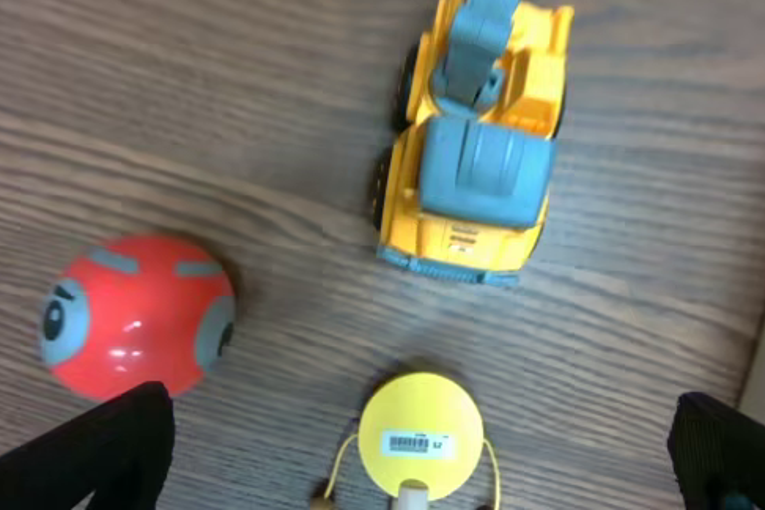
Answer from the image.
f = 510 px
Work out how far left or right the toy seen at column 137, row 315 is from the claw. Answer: Left 8.5cm
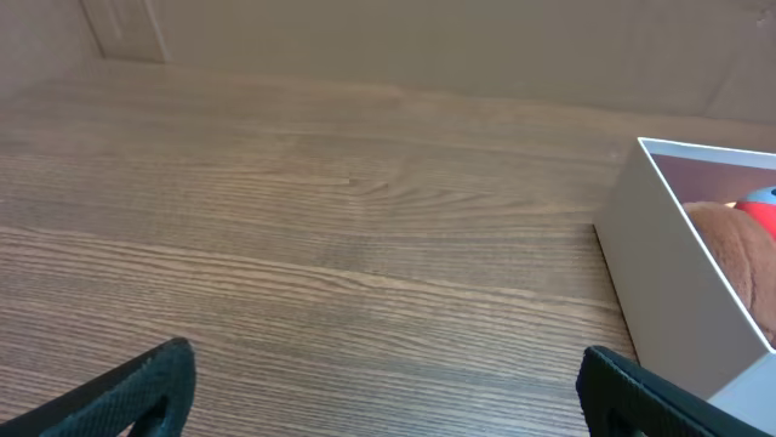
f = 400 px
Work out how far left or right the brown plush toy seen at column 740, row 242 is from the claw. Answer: Right 20.7cm
